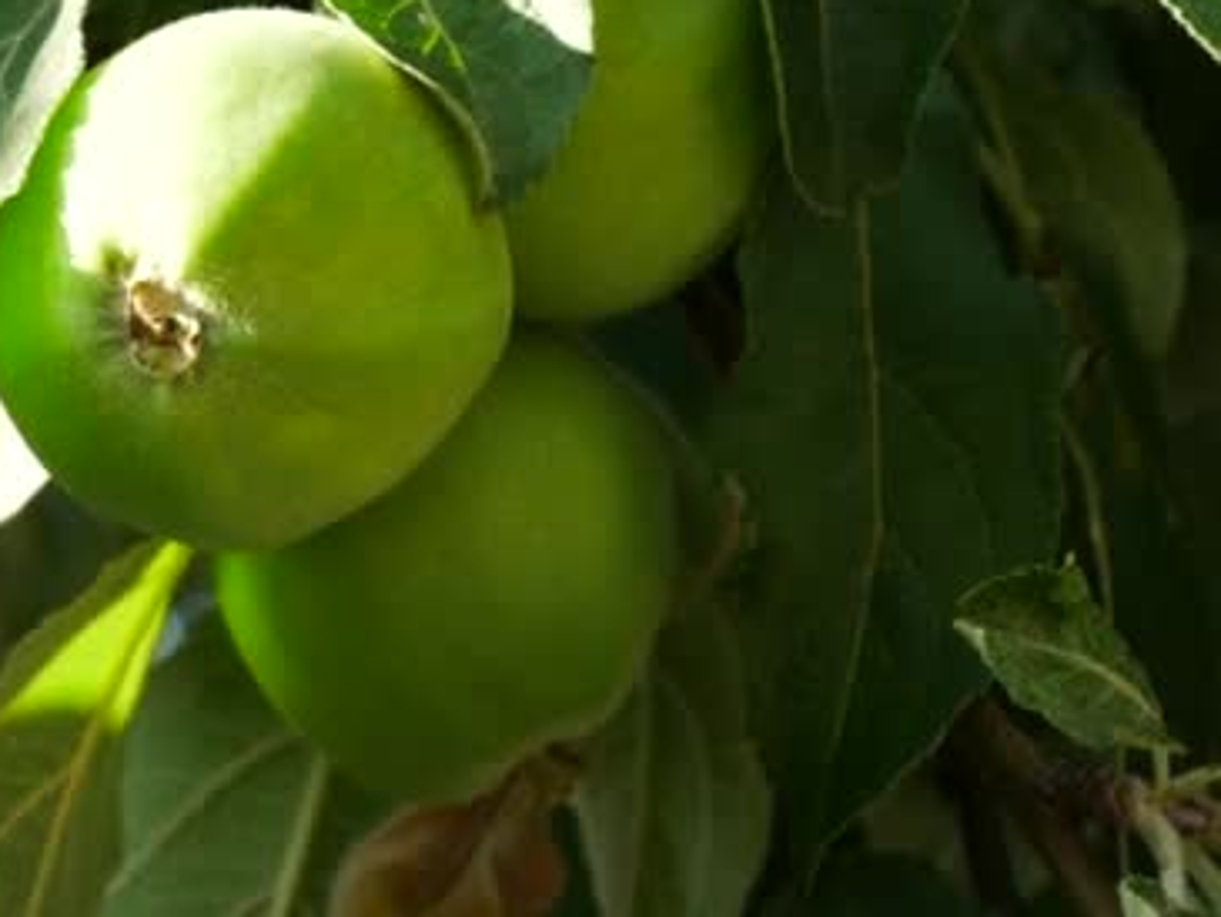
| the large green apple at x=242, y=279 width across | 61 millimetres |
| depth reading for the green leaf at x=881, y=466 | 665 millimetres |
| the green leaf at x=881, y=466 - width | 46 millimetres |
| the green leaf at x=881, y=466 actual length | 102 millimetres |
